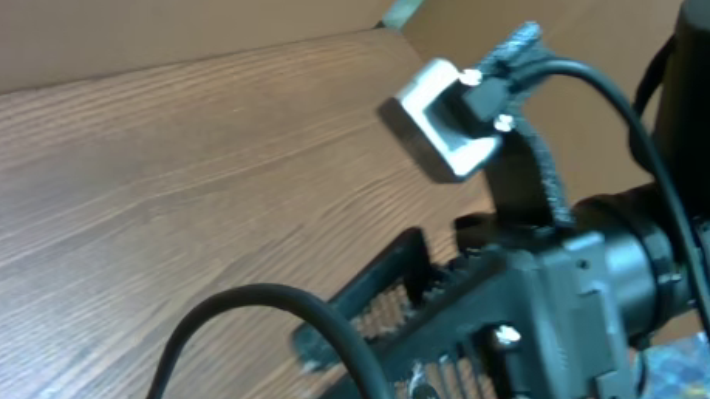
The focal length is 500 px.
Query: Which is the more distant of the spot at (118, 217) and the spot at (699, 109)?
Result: spot at (118, 217)
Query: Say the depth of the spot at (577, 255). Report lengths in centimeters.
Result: 14.5
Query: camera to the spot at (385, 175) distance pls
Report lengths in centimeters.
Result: 77.8
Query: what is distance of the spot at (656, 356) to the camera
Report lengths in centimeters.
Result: 93.5
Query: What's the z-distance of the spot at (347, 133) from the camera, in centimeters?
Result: 77.8
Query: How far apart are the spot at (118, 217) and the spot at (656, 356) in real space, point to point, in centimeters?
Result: 98.2
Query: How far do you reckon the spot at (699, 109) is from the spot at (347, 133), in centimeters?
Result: 63.4
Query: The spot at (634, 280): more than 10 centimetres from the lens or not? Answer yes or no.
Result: yes
